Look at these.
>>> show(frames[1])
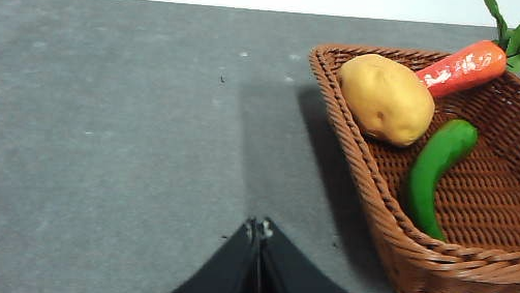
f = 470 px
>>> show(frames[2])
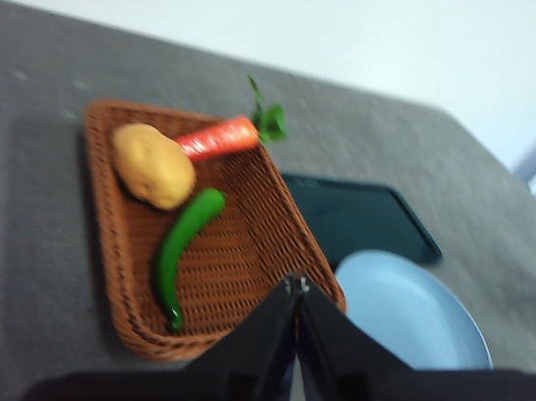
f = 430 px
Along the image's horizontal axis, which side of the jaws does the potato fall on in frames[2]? left
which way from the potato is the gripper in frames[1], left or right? left
